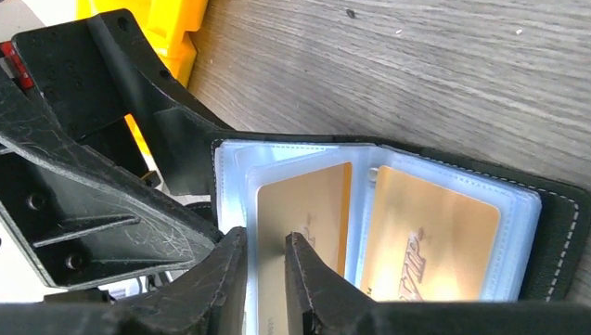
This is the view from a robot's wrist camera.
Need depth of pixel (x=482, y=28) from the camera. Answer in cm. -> approx. 13.6 cm
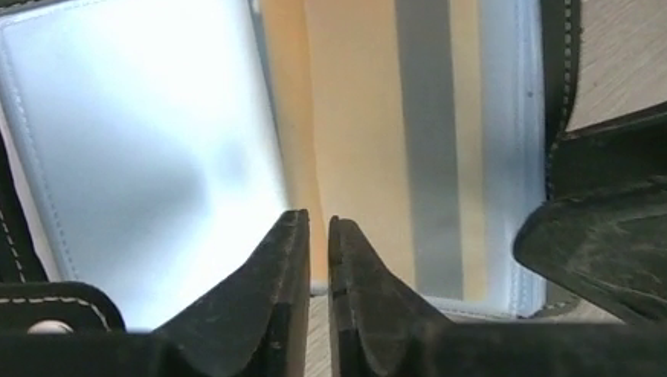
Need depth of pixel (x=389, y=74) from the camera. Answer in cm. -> approx. 15.6 cm
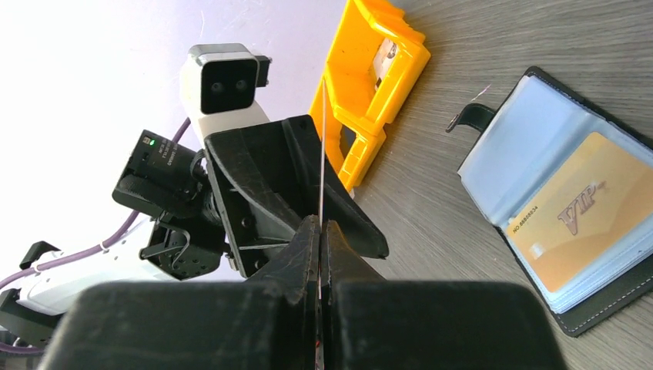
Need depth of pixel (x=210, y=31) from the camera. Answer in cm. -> approx. 66.5 cm
